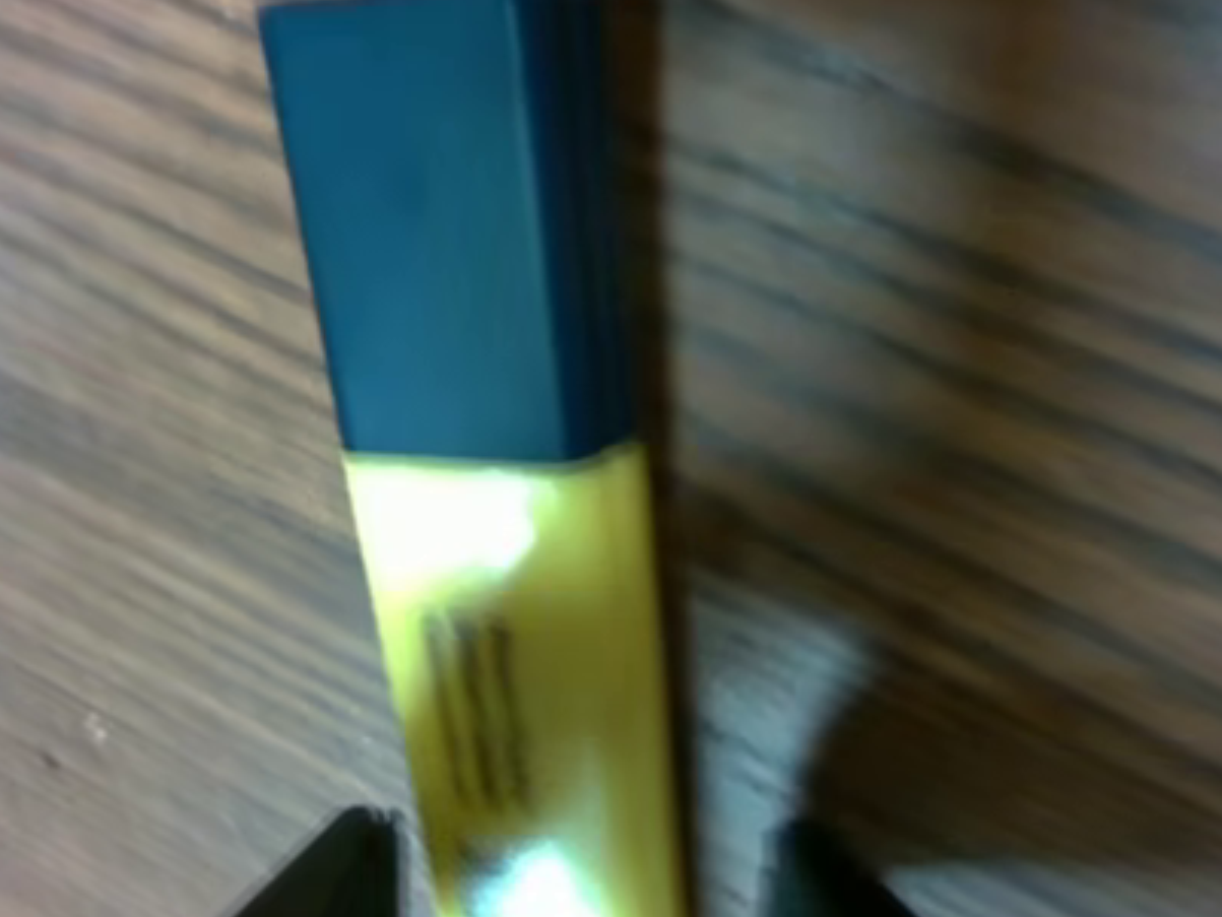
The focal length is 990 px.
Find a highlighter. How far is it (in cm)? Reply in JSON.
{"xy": [440, 80], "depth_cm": 6.5}
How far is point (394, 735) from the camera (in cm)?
11.2
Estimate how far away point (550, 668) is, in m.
0.080
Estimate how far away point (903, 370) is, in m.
0.077
